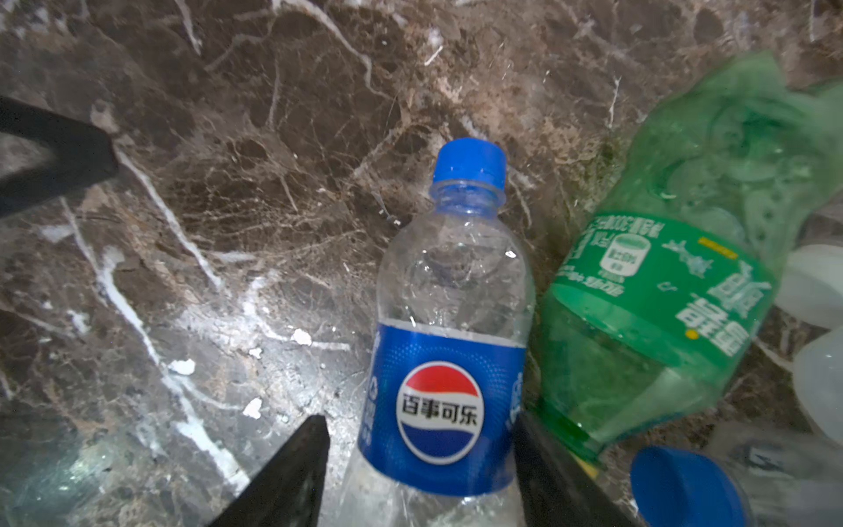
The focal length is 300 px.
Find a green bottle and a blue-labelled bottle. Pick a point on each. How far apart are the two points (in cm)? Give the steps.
Green bottle: pixel (661, 282), depth: about 9.0 cm
Blue-labelled bottle: pixel (449, 319), depth: about 9.5 cm
Gap across the image: about 6.5 cm
Depth gap = 9.5 - 9.0 = 0.5 cm
Distance = sqrt(gap across the image^2 + depth gap^2) = sqrt(6.5^2 + 0.5^2) = 6.5 cm
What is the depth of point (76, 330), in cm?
14.2
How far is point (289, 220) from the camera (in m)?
0.144
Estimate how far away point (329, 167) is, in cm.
14.5
